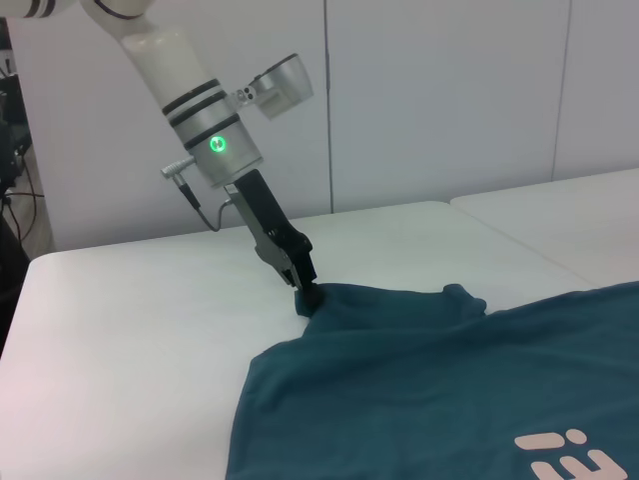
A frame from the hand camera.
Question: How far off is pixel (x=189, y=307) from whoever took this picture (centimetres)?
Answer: Pixel (x=189, y=307) sits about 64 centimetres away.

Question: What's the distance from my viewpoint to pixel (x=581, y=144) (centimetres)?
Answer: Depth: 101 centimetres.

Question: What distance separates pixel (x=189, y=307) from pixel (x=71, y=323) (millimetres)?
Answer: Best guess: 116 millimetres.

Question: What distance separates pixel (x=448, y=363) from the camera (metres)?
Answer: It's roughly 0.51 metres from the lens.

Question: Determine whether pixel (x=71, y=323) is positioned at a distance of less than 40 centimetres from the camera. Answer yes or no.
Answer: No.

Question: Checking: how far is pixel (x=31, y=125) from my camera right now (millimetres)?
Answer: That's 779 millimetres.

